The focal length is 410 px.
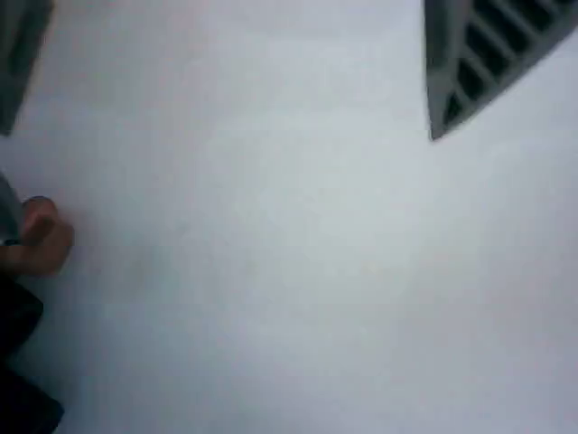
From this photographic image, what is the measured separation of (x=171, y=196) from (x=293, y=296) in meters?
0.078

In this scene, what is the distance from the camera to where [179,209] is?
199 millimetres

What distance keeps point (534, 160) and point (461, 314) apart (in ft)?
0.289

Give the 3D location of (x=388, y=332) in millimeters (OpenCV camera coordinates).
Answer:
(56, 62, 211)

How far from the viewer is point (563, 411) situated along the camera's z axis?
0.223m

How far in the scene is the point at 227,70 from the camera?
0.200 m

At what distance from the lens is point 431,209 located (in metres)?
0.210

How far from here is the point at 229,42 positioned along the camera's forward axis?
0.198m

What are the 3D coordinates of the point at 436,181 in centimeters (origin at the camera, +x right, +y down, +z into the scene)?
(8.0, -1.5, 21.0)

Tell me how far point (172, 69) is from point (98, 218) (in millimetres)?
79

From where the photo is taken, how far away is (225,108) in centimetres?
20.0

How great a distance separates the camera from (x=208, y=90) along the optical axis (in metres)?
0.199

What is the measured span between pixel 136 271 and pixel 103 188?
0.043 m

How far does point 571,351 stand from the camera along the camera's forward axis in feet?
0.727
